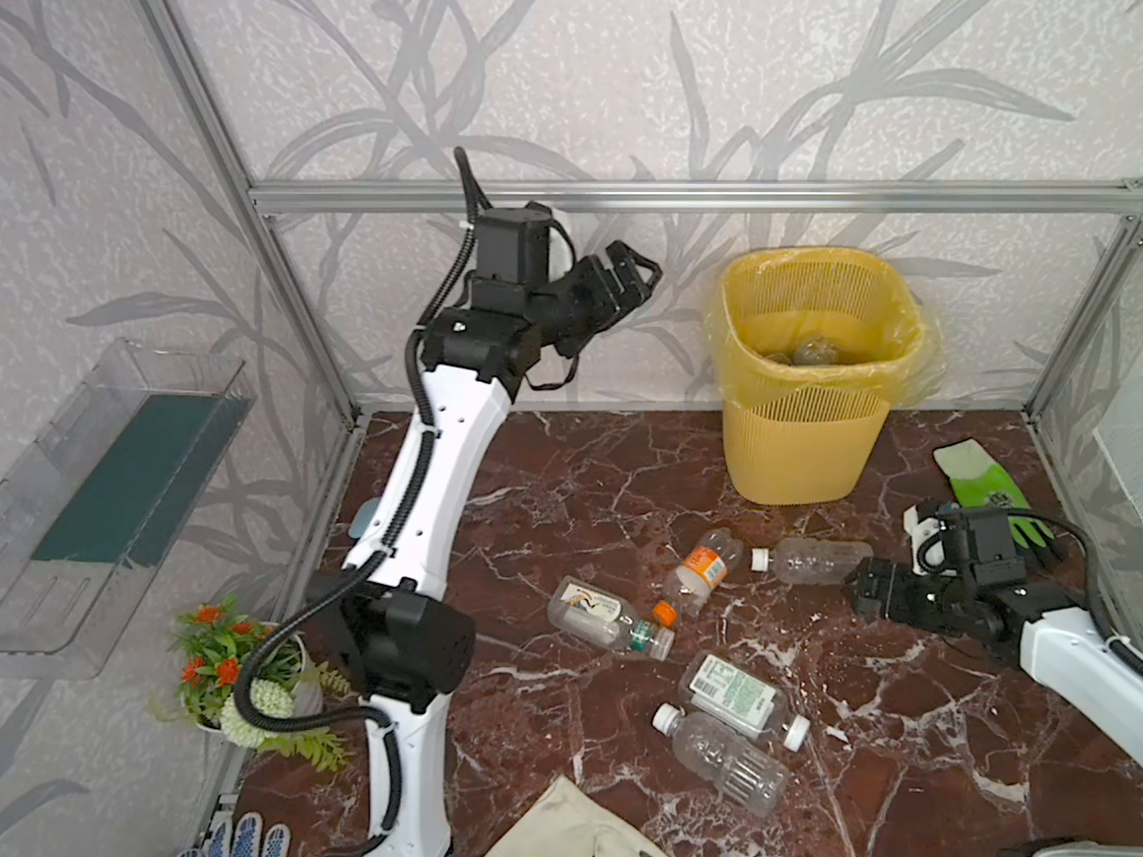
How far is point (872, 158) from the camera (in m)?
0.957
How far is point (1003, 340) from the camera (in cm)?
119.9
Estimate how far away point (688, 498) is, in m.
1.129
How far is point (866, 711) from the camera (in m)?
0.905
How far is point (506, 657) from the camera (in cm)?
95.1
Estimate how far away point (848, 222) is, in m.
1.035
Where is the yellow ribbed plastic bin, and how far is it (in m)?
(816, 343), 1.078 m
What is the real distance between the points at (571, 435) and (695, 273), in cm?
33.4
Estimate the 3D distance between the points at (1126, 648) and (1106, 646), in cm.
1.9
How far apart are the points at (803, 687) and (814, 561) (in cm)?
17.7
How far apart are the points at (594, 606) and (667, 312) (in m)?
0.486
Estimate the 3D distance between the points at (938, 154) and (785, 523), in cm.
54.6
